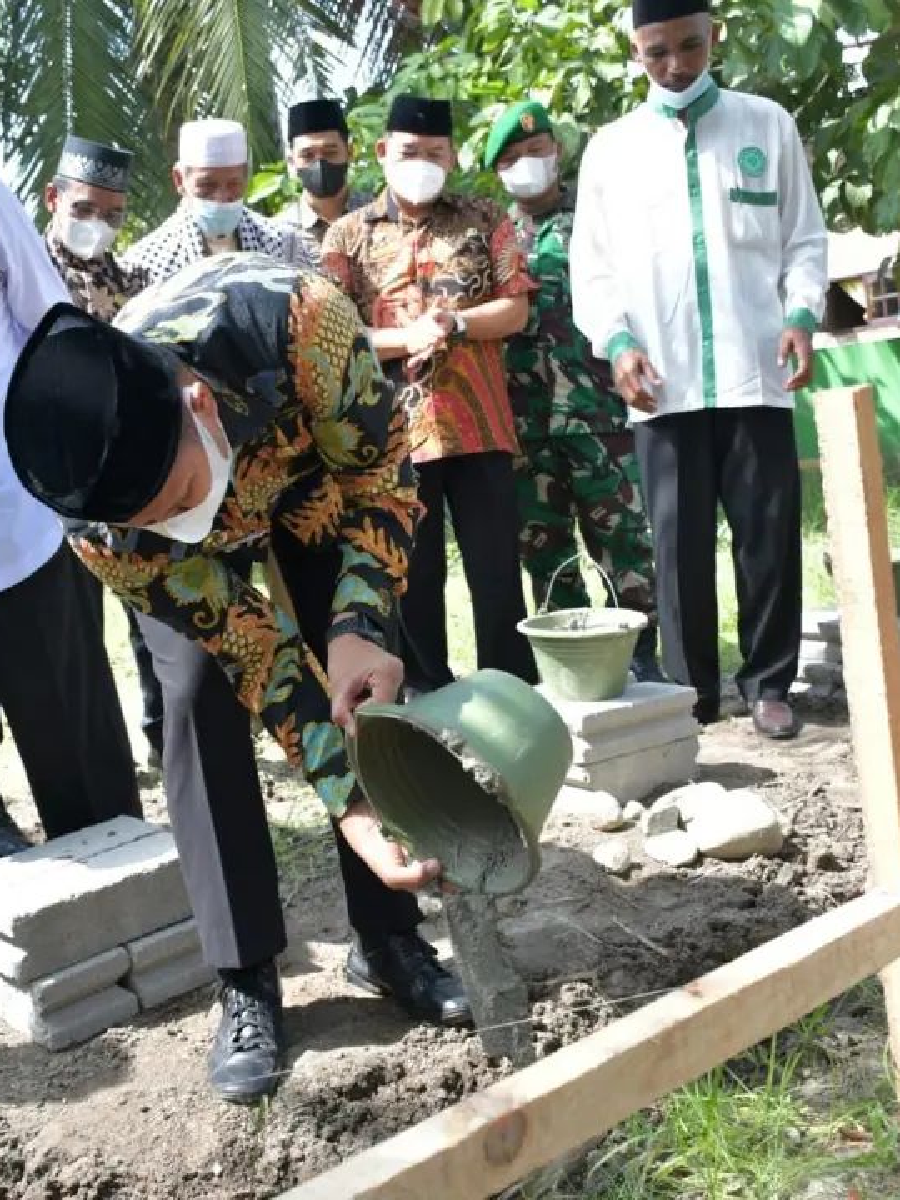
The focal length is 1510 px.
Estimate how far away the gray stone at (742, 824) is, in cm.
325.8
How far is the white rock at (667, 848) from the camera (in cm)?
330.9
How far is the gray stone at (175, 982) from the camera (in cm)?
297.5
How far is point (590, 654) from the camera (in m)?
3.691
